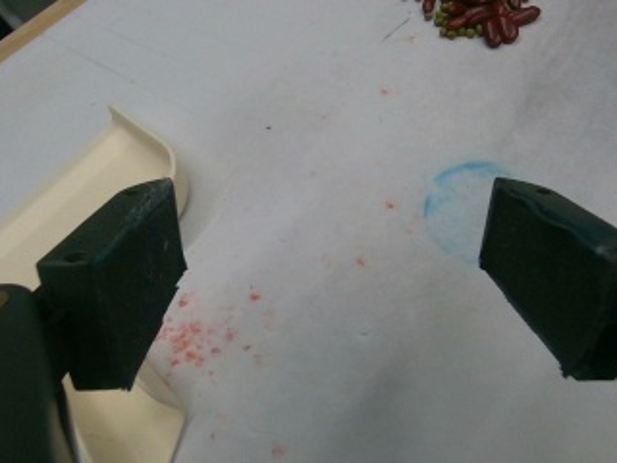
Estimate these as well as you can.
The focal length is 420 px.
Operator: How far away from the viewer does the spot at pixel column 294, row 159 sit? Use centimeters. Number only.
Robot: 20.8
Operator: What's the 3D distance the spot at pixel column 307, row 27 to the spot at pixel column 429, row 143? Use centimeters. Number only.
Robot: 12.8
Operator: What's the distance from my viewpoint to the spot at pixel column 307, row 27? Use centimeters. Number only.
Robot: 26.6
